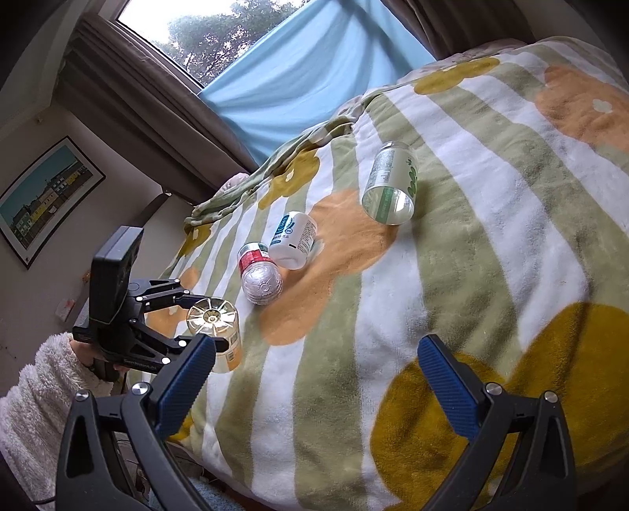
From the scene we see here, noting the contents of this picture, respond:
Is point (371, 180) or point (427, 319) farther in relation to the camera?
point (371, 180)

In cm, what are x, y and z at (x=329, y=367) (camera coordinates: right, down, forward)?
(1.4, 9.6, 21.4)

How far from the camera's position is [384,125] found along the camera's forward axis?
442mm

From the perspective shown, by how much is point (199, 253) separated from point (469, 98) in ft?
2.921

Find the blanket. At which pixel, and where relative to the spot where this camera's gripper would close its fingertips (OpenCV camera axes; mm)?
[451,255], offset (123, -46, 63)

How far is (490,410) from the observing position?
0.168 ft

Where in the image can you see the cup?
[213,326]

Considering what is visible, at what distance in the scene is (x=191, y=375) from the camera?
0.089 m

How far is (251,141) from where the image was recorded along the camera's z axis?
1185mm

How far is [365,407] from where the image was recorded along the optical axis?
0.171m

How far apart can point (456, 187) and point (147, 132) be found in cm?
144.2

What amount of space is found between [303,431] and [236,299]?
1.006 ft

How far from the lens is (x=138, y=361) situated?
14.6cm

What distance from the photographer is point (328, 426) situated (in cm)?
18.1

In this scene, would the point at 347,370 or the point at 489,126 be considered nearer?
the point at 347,370

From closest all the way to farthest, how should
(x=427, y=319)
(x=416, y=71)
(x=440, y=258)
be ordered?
(x=427, y=319)
(x=440, y=258)
(x=416, y=71)

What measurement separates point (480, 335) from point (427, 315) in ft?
0.161

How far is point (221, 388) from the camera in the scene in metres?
0.310

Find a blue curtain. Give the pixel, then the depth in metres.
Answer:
[314, 71], 0.870 metres

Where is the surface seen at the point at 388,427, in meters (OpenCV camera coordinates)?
(0.057, 0.125, 0.150)
